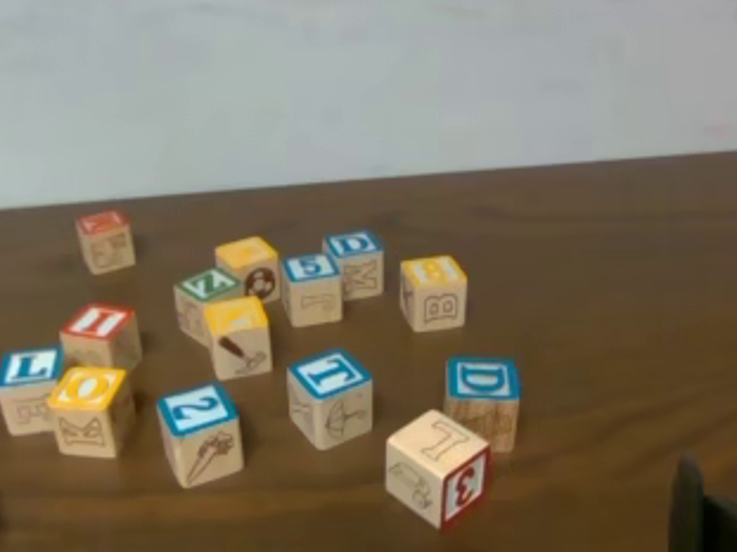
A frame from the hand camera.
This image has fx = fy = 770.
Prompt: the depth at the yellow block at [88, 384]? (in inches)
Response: It's roughly 13.9 inches from the lens.

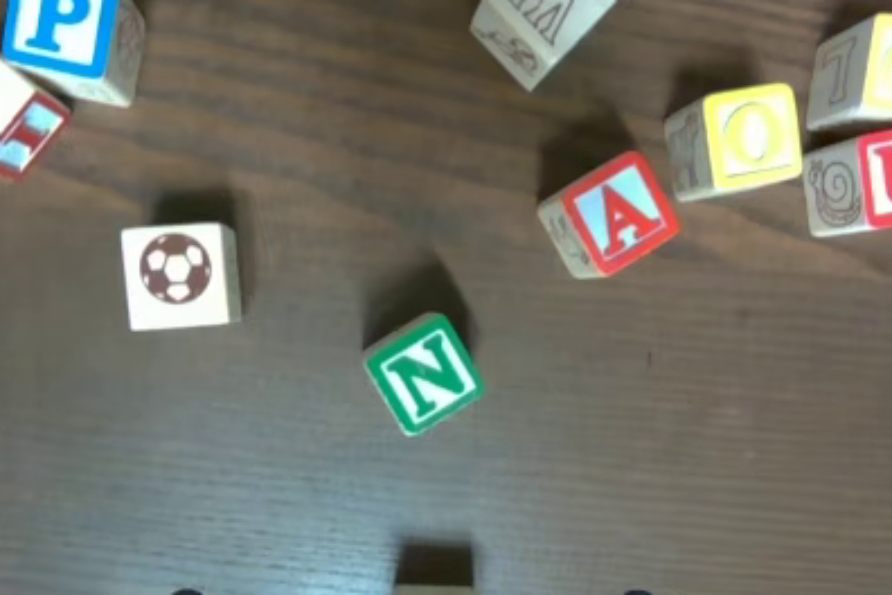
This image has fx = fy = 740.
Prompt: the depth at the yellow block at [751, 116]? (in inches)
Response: It's roughly 8.9 inches from the lens.

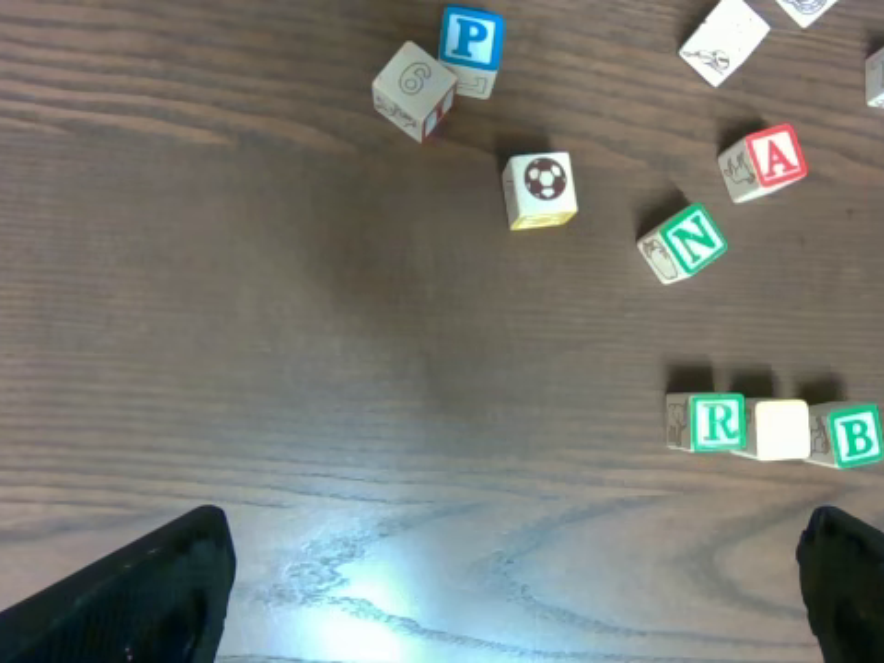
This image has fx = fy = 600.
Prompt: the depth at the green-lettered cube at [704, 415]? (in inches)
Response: It's roughly 11.8 inches from the lens.

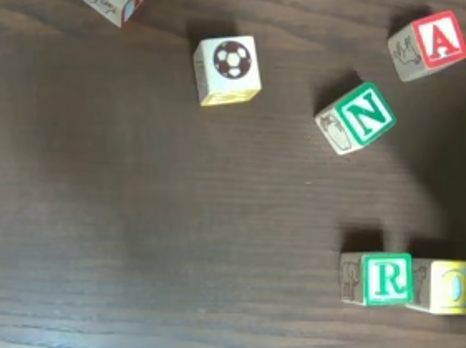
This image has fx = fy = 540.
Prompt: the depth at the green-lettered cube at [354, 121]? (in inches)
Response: It's roughly 12.0 inches from the lens.

